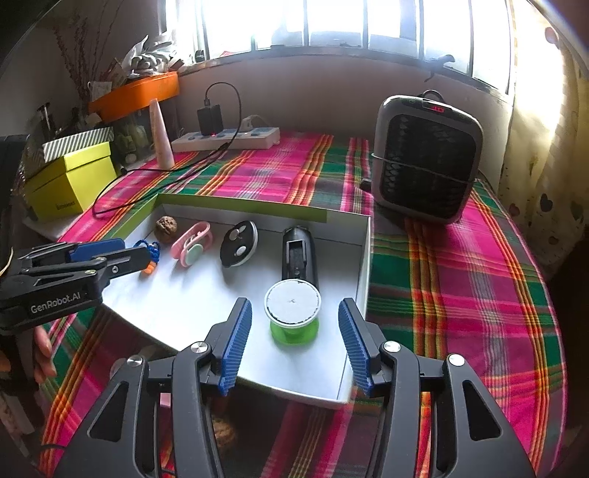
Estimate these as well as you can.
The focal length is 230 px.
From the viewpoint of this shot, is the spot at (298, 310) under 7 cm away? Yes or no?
No
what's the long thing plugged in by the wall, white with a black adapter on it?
a power strip
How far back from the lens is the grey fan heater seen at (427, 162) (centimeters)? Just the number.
18.4
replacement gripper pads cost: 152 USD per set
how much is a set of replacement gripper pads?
A set of replacement gripper pads costs 152 USD.
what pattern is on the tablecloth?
plaid
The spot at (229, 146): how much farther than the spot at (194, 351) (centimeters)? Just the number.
32.2
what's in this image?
A robot gripper with blue-padded fingers faces an open white box of small items on a table with a colourful checked cloth, with more clutter and a window behind.
